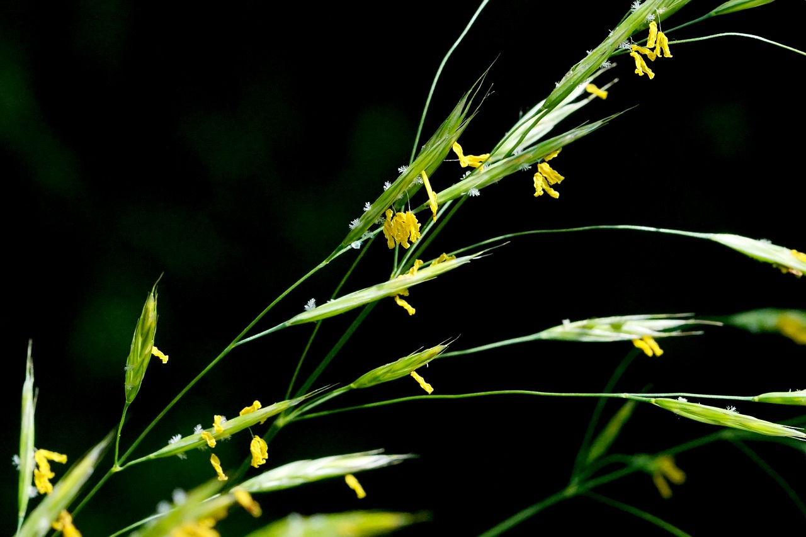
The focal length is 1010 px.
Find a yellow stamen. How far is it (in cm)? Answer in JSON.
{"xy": [429, 194], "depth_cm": 11.0}
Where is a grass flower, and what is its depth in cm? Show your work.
Position in the image: (398, 367)
Opposite edges: (351, 387), (448, 347)
Span in the image = √((448 − 351)² + (387 − 347)²) = 105 px
Actual span ≈ 1.2 cm
Depth = focal length × actual span / span in the image = 1010 × 1.2 / 105 = 11.5 cm
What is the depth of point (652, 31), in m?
0.116
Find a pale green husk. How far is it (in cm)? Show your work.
Position in the image: (26, 440)
Opposite edges: (19, 529), (30, 340)
Span in the image = √((30 − 19)² + (529 − 340)²) = 189 px
Actual span ≈ 2.0 cm
Depth = focal length × actual span / span in the image = 1010 × 2.0 / 189 = 10.7 cm
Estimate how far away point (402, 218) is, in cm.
11.1
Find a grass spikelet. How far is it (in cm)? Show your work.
Position in the image: (226, 429)
Opposite edges: (129, 463), (316, 392)
Span in the image = √((316 − 129)² + (463 − 392)²) = 200 px
Actual span ≈ 2.2 cm
Depth = focal length × actual span / span in the image = 1010 × 2.2 / 200 = 11.1 cm
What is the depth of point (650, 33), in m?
0.116
